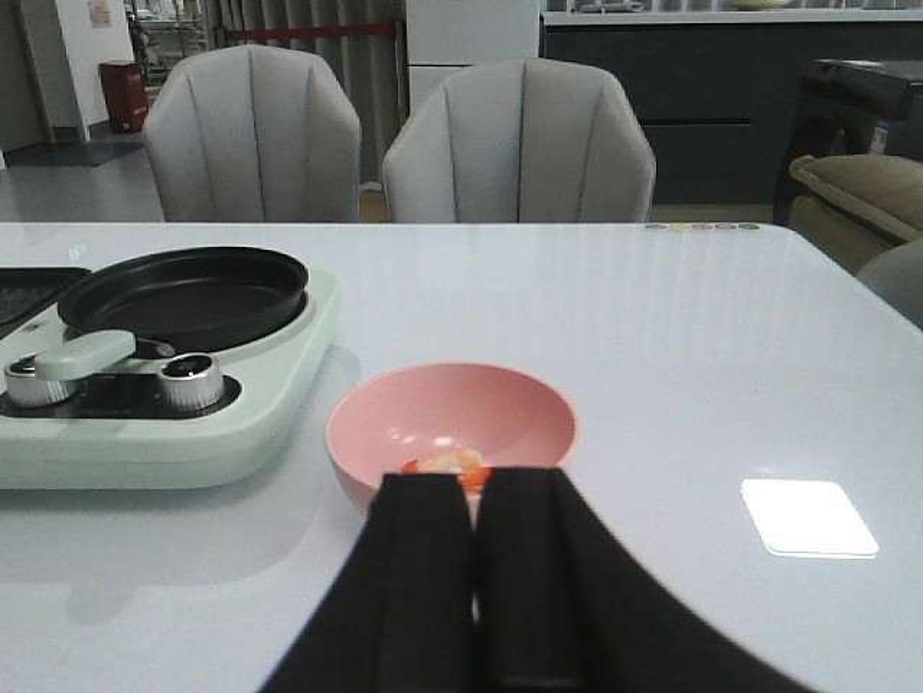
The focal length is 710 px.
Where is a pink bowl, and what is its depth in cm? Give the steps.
Location: (418, 412)
Edges: (330, 453), (563, 398)
Span in the image = sqrt((563 - 330)^2 + (453 - 398)^2) = 239 px
Real span ≈ 13.1 cm
Depth = focal length * real span / span in the image = 710 * 13.1 / 239 = 38.9 cm
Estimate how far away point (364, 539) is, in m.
0.093
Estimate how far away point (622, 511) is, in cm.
39.3
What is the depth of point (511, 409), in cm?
41.6
